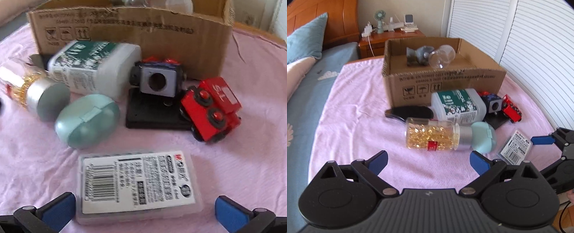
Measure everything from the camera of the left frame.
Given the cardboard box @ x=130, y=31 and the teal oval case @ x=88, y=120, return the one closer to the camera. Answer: teal oval case
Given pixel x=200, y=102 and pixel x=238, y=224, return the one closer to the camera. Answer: pixel x=238, y=224
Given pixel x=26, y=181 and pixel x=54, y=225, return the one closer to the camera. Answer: pixel x=54, y=225
